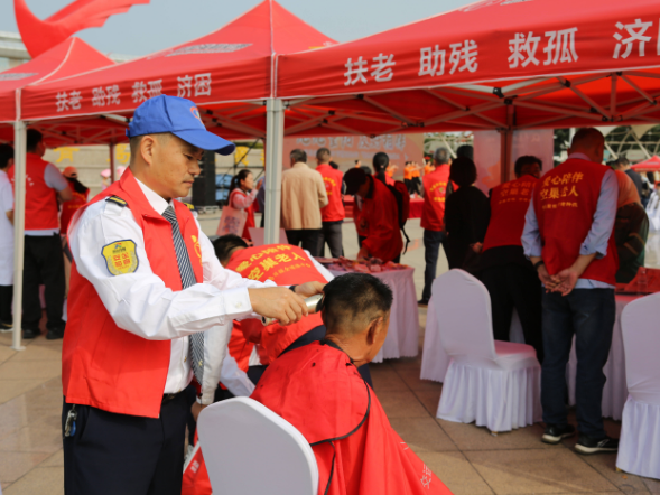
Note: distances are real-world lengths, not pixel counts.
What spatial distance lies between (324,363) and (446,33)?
86.4 inches

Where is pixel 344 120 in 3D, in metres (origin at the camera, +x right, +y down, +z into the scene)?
(0.17, -1.49, 6.81)

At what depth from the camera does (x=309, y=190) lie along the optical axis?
23.2ft

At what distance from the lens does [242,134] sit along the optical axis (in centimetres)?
807

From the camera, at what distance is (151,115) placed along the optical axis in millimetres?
1488

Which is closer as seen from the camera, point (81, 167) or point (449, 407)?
point (449, 407)

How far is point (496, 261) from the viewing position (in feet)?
13.8

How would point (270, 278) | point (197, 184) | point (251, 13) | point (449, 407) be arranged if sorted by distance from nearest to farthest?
point (270, 278) → point (449, 407) → point (251, 13) → point (197, 184)

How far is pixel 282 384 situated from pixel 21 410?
326 centimetres

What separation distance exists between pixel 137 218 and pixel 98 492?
721 millimetres

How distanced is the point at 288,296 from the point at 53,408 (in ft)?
11.0

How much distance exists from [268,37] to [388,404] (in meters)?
2.83

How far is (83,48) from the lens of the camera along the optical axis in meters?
7.03

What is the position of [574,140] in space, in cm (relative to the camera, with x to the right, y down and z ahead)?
(144, -63, 343)

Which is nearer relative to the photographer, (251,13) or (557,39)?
(557,39)

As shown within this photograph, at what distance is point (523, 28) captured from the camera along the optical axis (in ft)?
9.16

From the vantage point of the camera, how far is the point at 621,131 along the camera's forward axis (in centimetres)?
6890

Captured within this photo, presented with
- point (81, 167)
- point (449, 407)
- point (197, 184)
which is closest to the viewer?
point (449, 407)

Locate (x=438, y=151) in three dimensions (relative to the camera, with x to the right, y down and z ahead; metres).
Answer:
(1.40, -1.23, 7.47)

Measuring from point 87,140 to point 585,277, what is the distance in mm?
8176

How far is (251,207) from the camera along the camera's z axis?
27.4 ft

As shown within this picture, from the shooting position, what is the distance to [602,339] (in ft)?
10.6

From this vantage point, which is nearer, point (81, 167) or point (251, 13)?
point (251, 13)
